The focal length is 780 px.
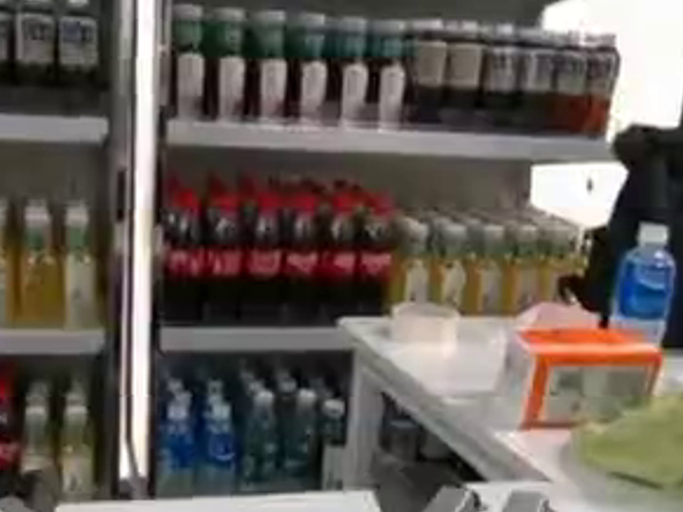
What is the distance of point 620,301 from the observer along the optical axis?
1.038 m

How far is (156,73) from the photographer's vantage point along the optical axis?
3.791 feet

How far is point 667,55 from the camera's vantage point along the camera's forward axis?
2244mm

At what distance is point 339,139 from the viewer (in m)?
1.418

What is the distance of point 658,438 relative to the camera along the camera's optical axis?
2.459 ft

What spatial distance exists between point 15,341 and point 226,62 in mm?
602

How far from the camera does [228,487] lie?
141.7 cm

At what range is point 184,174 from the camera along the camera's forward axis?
1.607 metres

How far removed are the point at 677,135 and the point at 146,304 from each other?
904 mm

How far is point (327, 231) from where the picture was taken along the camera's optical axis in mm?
1453

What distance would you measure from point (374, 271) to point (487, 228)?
0.788ft

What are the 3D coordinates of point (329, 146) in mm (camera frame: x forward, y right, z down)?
(1428, -28, -194)

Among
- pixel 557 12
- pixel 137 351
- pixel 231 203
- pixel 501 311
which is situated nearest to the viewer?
pixel 137 351

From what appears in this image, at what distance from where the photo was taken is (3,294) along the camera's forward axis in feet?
4.098

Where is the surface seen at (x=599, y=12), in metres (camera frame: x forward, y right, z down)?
(2.129, 0.626, -0.601)

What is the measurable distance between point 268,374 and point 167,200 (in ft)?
1.391

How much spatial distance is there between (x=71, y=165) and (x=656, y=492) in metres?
1.280

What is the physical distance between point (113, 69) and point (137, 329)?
1.328ft

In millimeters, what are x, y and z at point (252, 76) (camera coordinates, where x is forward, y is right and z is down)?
(1392, -163, -316)

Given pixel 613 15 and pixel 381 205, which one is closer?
pixel 381 205

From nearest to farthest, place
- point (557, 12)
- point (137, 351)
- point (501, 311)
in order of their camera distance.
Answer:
point (137, 351) < point (501, 311) < point (557, 12)

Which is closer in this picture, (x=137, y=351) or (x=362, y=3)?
(x=137, y=351)

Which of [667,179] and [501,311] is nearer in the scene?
[667,179]
